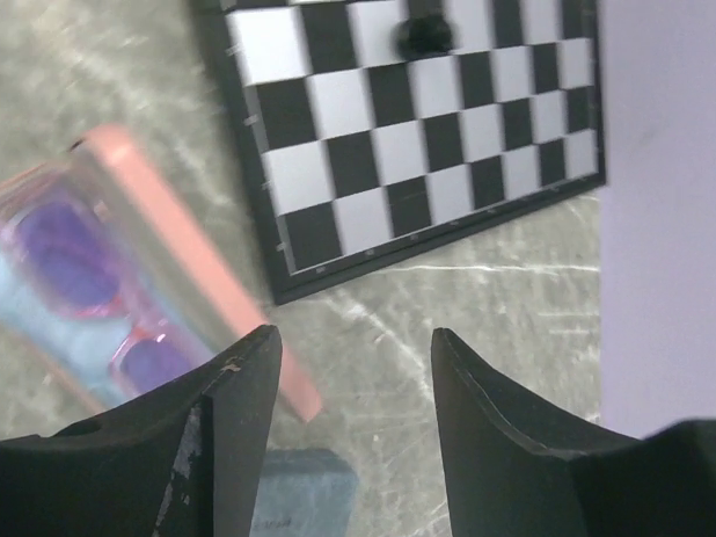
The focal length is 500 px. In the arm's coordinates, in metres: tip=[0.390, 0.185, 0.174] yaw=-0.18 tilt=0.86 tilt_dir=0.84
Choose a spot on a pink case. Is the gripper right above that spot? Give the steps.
Pink case: at (115, 180)
Where the gripper would land: (210, 267)
Offset right in the picture ≈ -0.053 m
Offset up in the picture ≈ 0.047 m
Picture right, in the arm's axes = (cos(yaw), sin(yaw)) = (cos(-0.18), sin(-0.18)) = (0.984, -0.179)
Picture up, in the arm's axes = (-sin(yaw), cos(yaw)) = (0.179, 0.984)
Move = offset right × picture right + offset up × picture up = -0.053 × (0.984, -0.179) + 0.047 × (0.179, 0.984) = (-0.044, 0.056) m
Goal = tip + move = (0.390, 0.185) + (-0.044, 0.056) = (0.346, 0.241) m
Length of the move = √((-0.044)² + 0.056²) = 0.071 m
Lined up (within 0.02 m)? 0.071 ≥ 0.02, so no
